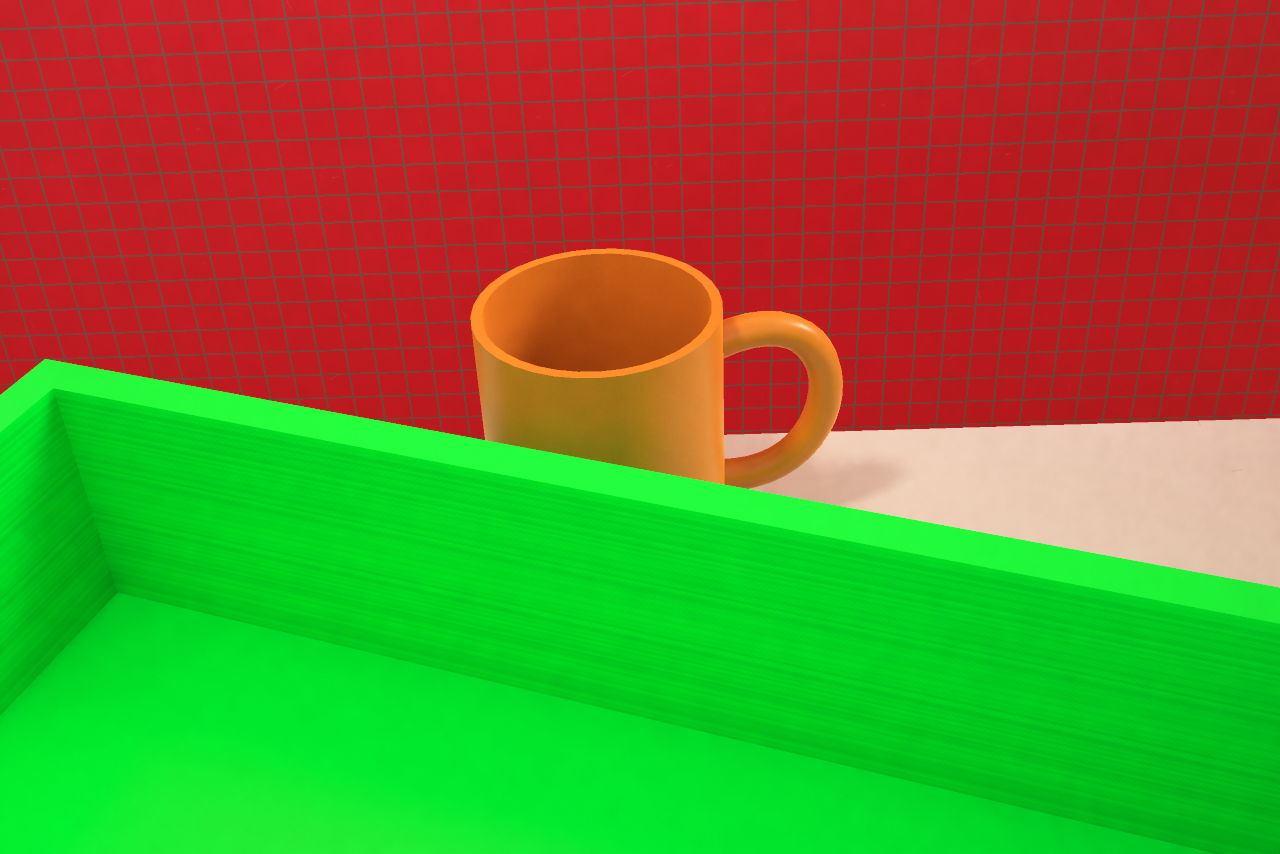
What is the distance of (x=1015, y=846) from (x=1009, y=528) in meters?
0.12

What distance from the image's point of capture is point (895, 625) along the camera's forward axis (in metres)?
0.35

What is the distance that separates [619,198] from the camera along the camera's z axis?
2.319ft

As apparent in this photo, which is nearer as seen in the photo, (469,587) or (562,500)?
(562,500)

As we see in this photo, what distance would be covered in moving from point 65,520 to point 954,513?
0.849 ft

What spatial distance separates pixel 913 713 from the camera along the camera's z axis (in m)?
0.36

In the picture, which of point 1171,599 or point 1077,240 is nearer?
point 1171,599

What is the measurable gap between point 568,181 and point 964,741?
1.329 ft

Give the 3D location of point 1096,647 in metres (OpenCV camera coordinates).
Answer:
(0.100, 0.048, 0.331)

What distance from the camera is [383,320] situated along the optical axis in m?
0.75

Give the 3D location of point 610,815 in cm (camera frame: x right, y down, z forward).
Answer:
(-0.7, 9.5, 37.0)

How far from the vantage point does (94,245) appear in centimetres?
72.3

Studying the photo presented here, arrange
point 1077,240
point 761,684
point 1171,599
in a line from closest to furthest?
point 1171,599 → point 761,684 → point 1077,240

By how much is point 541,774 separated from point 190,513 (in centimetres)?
12.1

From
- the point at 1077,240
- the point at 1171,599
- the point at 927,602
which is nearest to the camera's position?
the point at 1171,599

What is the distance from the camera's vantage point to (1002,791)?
1.200 ft

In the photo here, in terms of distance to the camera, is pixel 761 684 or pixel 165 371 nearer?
pixel 761 684

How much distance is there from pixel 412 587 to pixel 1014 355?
17.32 inches

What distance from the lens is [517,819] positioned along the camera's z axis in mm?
370

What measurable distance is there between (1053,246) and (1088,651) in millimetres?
422

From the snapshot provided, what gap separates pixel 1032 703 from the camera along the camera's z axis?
347 mm

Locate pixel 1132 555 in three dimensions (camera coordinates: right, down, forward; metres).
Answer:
(0.144, 0.038, 0.445)

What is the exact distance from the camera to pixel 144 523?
1.388ft
